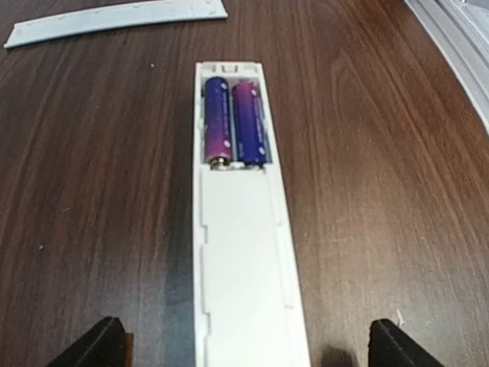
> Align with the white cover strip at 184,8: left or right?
Left.
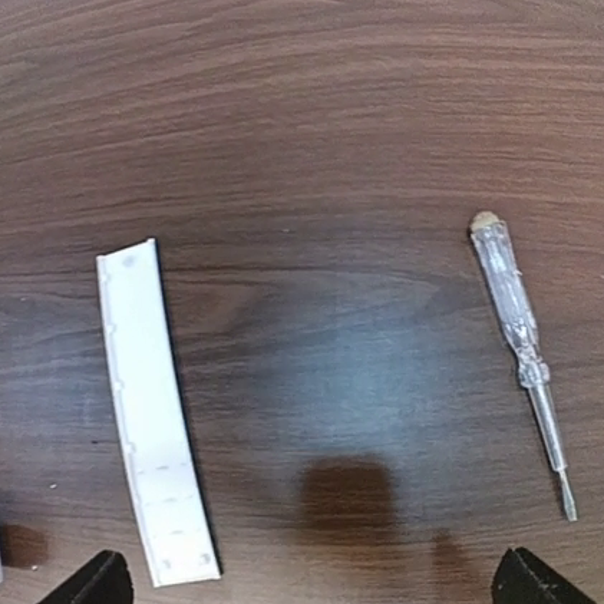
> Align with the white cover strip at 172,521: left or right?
Left.
